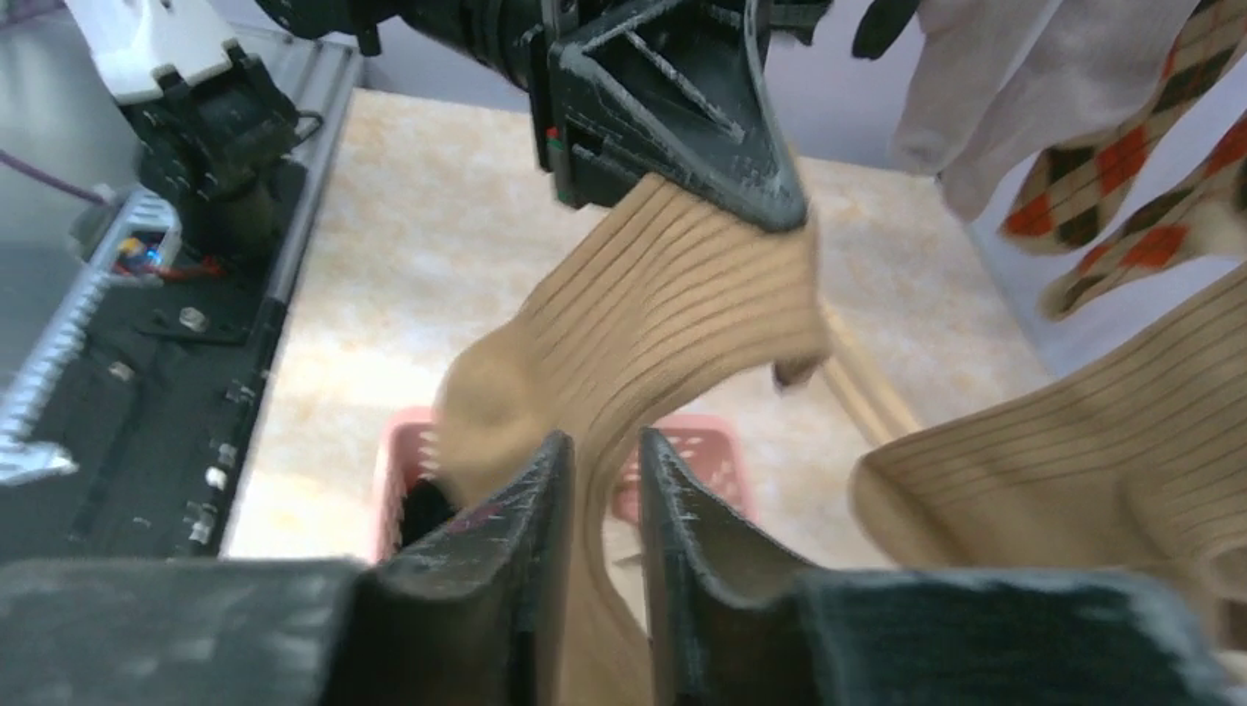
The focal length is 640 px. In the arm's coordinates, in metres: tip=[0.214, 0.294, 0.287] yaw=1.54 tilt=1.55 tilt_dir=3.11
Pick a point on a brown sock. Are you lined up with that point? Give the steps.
Brown sock: at (677, 302)
Where the gripper would land, going straight down: (587, 484)
Error right in the image ≈ 0.015 m
Error up in the image ≈ 0.037 m
Image right, in the arm's axes = (cos(yaw), sin(yaw)) = (cos(1.54), sin(1.54)) = (0.031, 1.000)
Image up, in the arm's axes = (-sin(yaw), cos(yaw)) = (-1.000, 0.031)
Move = error right × image right + error up × image up = 0.015 × (0.031, 1.000) + 0.037 × (-1.000, 0.031) = (-0.037, 0.016) m
New position = tip + move = (0.214, 0.294) + (-0.037, 0.016) = (0.177, 0.310) m
Distance to move = √((-0.037)² + 0.016²) = 0.040 m
Lined up (within 0.02 m)? 0.040 ≥ 0.02, so no
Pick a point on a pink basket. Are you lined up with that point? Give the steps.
Pink basket: at (703, 440)
Where the gripper would land, going straight down: (587, 484)
Error right in the image ≈ 0.110 m
Error up in the image ≈ 0.133 m
Image right, in the arm's axes = (cos(yaw), sin(yaw)) = (cos(1.54), sin(1.54)) = (0.031, 1.000)
Image up, in the arm's axes = (-sin(yaw), cos(yaw)) = (-1.000, 0.031)
Move = error right × image right + error up × image up = 0.110 × (0.031, 1.000) + 0.133 × (-1.000, 0.031) = (-0.130, 0.114) m
New position = tip + move = (0.214, 0.294) + (-0.130, 0.114) = (0.084, 0.408) m
Distance to move = √((-0.130)² + 0.114²) = 0.173 m
Lined up (within 0.02 m)? 0.173 ≥ 0.02, so no
